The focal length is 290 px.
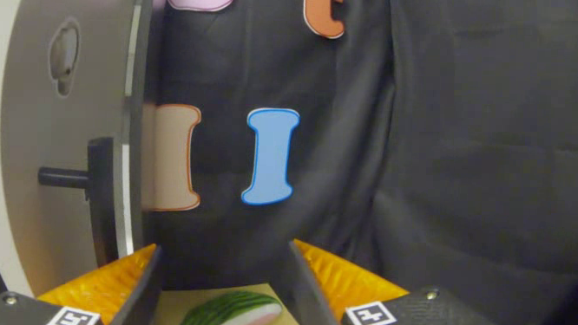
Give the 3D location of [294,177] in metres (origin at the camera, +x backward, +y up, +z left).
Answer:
(-0.867, -0.052, -0.019)

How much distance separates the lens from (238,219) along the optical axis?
2.666 feet

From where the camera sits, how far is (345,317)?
0.264 ft

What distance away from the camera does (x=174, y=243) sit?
2.417 ft

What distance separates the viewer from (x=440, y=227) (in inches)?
31.46

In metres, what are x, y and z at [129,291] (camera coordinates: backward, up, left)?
(-0.089, -0.063, 0.060)

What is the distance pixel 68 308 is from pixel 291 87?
794mm

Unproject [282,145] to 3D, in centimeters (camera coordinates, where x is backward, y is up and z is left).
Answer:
(-81.7, 5.7, 1.8)

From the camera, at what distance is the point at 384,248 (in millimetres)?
963

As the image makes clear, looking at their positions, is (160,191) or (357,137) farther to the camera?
(357,137)

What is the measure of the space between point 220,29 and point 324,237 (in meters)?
0.833

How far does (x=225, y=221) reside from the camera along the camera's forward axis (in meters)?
0.795

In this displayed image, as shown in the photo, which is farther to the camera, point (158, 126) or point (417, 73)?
point (417, 73)

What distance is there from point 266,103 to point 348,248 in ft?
2.339

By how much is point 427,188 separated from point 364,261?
0.411 meters

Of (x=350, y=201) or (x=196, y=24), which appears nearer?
(x=196, y=24)

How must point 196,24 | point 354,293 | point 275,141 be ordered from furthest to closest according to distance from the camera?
point 275,141
point 196,24
point 354,293

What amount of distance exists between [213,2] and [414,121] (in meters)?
0.768

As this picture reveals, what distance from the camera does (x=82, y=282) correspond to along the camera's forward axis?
3.34 inches

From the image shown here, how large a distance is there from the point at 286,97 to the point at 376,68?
0.363 metres

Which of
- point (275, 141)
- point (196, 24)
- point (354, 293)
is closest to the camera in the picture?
point (354, 293)

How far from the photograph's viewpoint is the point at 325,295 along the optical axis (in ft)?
0.316

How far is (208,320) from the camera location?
1.861 ft
